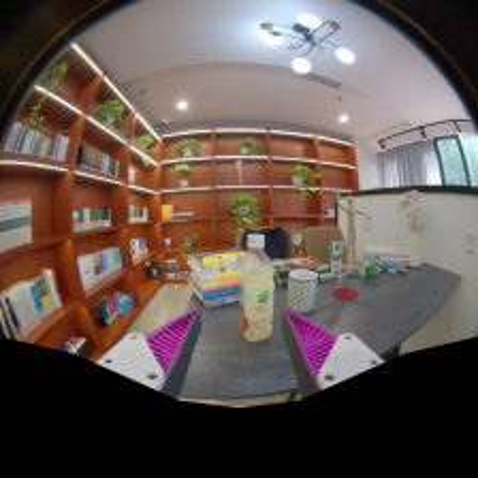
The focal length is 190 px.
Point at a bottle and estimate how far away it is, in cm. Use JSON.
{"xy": [257, 269], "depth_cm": 31.7}
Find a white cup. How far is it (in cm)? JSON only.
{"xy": [301, 284], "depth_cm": 43.0}
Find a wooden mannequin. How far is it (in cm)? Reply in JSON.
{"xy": [351, 265], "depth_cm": 71.9}
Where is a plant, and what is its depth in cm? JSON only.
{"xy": [193, 146], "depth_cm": 236.7}
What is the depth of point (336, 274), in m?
0.67
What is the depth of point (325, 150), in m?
2.77
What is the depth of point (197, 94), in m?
1.69
